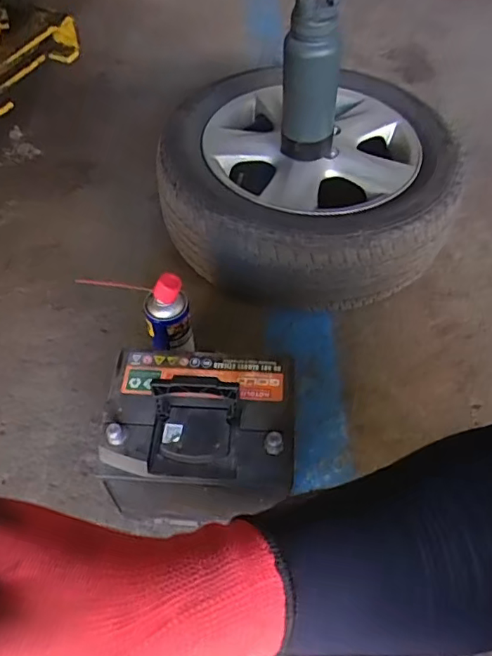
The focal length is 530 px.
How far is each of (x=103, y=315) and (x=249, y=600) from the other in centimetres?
79.2

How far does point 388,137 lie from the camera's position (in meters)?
1.00

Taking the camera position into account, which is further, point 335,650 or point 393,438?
point 393,438

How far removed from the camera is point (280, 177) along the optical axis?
3.108ft

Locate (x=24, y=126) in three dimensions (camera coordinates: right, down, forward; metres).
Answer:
(-0.529, -0.482, 1.256)

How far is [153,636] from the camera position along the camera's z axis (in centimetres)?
17.6

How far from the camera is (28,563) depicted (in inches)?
6.68

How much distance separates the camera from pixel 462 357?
35.48 inches

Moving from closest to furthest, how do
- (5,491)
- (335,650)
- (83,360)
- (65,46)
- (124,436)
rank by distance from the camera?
(335,650)
(124,436)
(65,46)
(5,491)
(83,360)

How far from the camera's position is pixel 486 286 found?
0.99 meters

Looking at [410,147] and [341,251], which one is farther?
[410,147]

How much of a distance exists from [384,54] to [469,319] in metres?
0.81

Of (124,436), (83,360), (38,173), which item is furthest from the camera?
(38,173)

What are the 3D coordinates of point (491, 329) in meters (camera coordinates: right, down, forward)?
(0.438, 0.003, 0.938)

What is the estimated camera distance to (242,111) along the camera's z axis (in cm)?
100.2

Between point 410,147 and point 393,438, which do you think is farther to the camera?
point 410,147

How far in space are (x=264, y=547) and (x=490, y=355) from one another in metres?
0.81

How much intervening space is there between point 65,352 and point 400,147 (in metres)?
0.72

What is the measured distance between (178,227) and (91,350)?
262 millimetres

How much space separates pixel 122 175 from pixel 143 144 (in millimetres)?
125

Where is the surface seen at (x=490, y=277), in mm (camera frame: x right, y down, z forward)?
(466, -97, 1000)

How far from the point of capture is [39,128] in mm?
1267

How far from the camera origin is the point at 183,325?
0.76 meters
